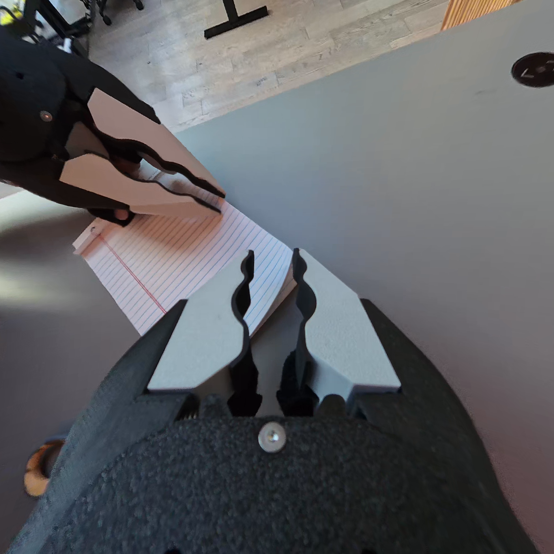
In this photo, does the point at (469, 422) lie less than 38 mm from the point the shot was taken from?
No

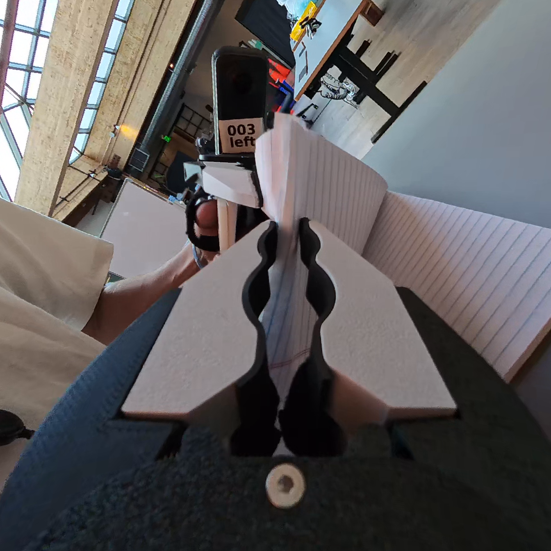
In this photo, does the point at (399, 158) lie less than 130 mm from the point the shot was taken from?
No

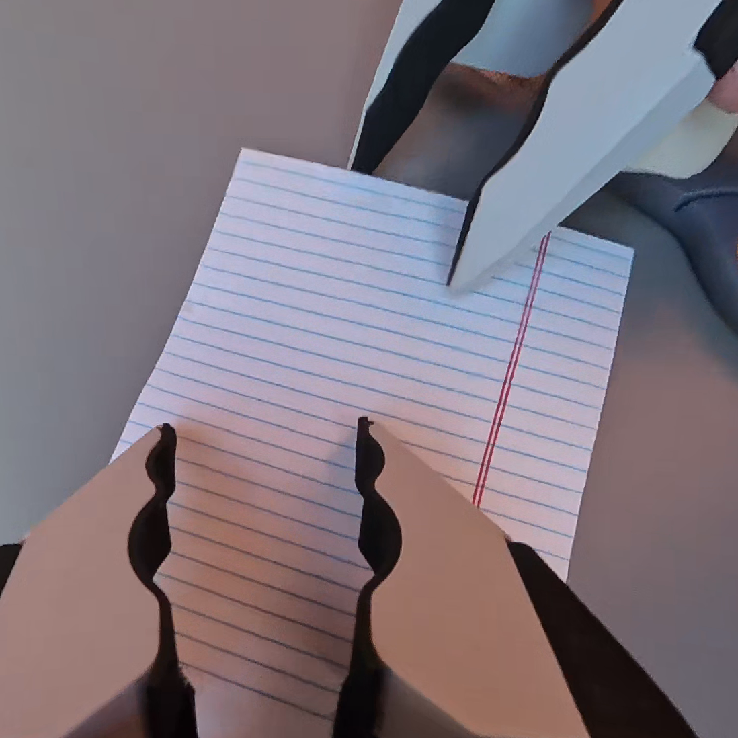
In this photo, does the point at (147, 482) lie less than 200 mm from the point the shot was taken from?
Yes

